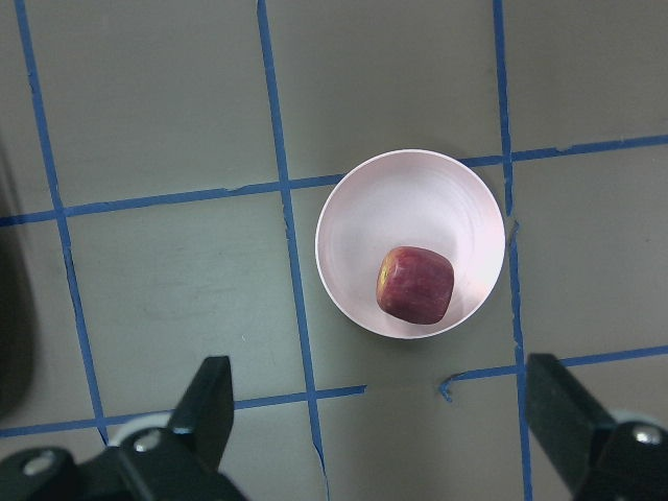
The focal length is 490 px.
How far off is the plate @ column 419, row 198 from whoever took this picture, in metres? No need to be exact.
Roughly 0.51 m.
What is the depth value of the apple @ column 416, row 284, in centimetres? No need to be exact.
About 45 cm.
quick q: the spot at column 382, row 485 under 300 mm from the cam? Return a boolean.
false
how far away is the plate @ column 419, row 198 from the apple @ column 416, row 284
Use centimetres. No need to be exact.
About 11 cm.
